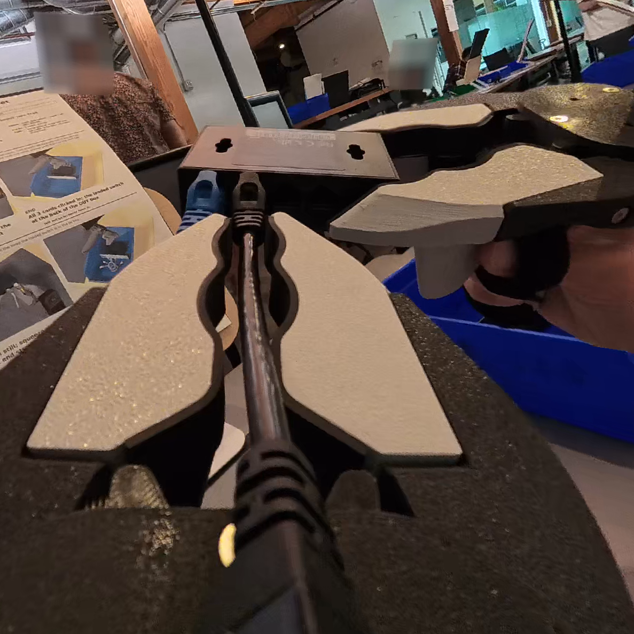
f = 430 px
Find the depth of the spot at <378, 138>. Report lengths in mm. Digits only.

181

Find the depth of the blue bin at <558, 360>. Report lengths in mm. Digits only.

400

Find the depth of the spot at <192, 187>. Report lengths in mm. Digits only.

145

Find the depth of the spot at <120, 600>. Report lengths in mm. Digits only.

48

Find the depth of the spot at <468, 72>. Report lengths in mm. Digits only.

4243

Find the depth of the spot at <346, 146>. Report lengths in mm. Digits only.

172

